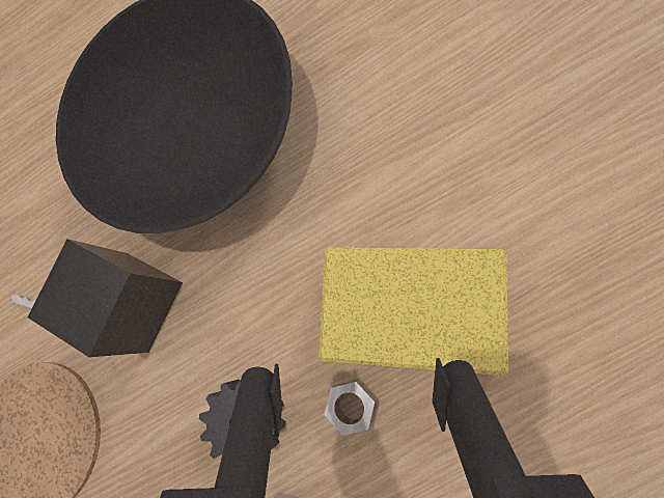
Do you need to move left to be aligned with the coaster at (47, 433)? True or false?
true

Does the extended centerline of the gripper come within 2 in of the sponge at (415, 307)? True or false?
true

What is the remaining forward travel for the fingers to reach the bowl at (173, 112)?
About 20.7 cm along the axis.

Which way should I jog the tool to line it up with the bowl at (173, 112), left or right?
For the bowl at (173, 112), it's left.

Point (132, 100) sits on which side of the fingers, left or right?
I'm going with left.

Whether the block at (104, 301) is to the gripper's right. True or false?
false

